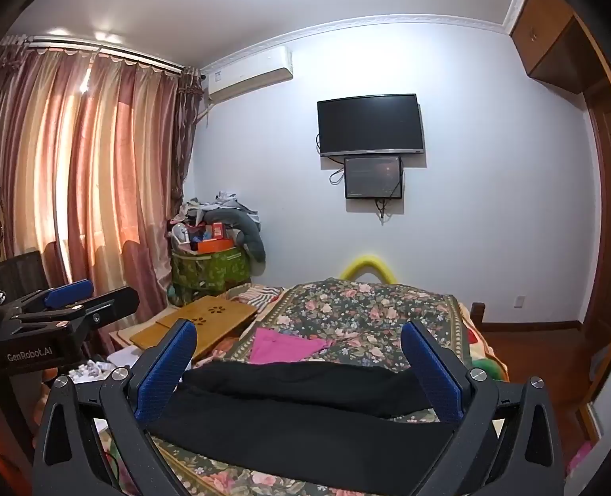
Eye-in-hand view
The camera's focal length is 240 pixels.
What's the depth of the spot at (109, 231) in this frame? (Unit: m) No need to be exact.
1.32 metres.
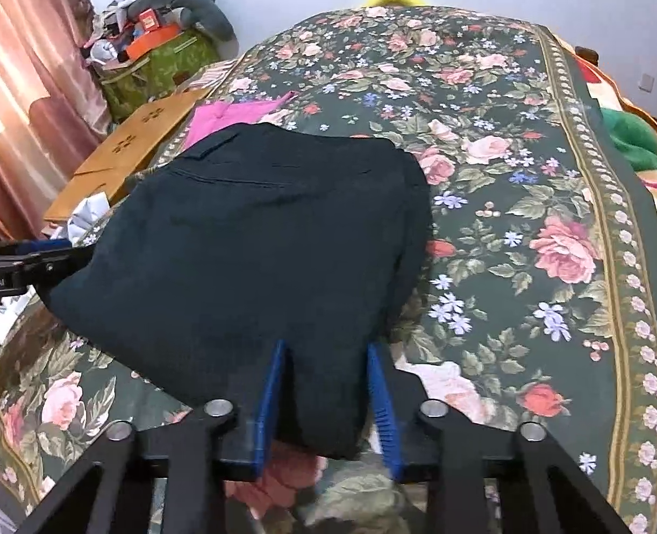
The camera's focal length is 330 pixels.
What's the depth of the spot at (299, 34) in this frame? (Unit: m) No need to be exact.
0.65 metres.
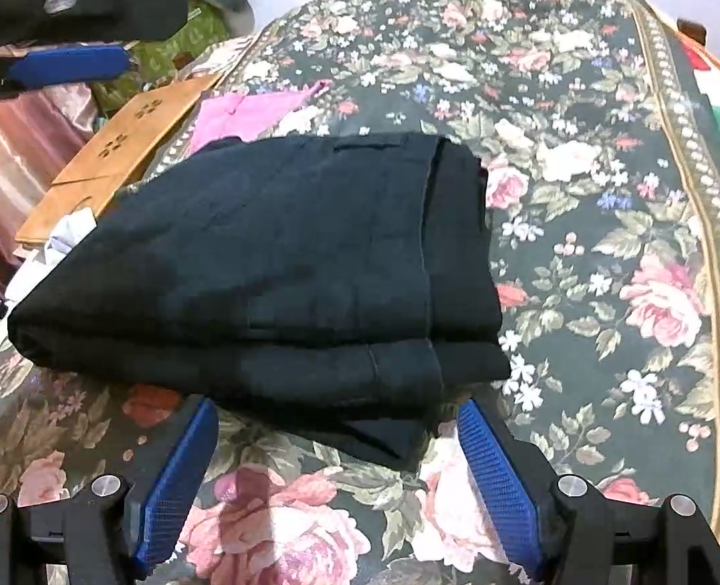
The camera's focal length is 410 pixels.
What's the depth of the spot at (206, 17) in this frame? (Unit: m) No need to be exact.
1.37 metres.
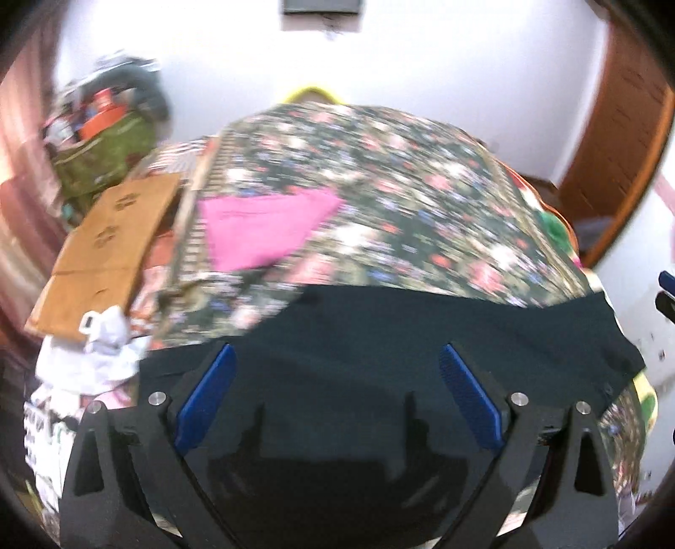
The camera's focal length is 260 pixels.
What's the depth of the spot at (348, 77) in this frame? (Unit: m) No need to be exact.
1.11 metres.
